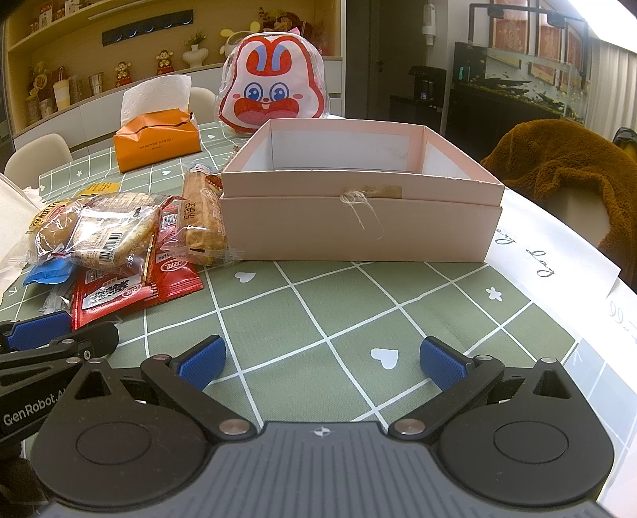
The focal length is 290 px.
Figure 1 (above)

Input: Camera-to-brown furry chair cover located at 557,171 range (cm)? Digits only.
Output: 46.1
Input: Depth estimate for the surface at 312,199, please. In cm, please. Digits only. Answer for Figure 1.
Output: 18.6
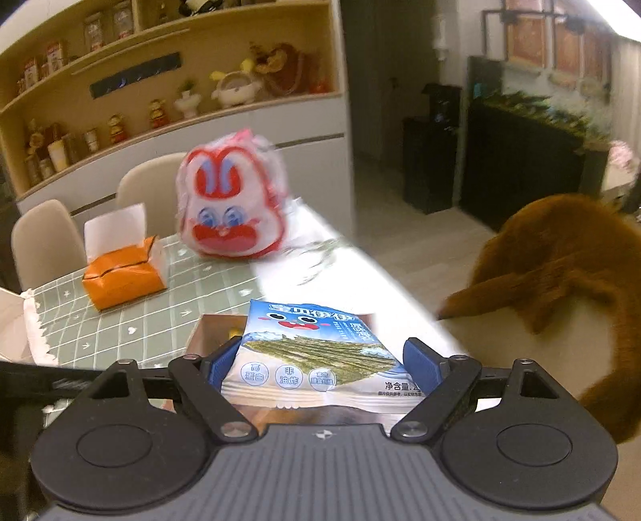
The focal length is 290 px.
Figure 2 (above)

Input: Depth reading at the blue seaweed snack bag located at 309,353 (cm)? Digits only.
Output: 12.2
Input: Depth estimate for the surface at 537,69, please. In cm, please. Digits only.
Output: 125.7
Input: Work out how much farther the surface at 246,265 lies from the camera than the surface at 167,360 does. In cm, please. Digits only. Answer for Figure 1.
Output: 12.4
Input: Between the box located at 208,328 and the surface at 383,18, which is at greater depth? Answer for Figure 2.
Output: surface at 383,18
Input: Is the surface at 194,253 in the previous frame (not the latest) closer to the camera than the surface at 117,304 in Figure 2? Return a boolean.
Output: true
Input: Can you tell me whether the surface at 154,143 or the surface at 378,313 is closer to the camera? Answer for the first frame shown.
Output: surface at 378,313
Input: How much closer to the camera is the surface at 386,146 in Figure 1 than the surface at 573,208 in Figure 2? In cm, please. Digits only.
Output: 6.1
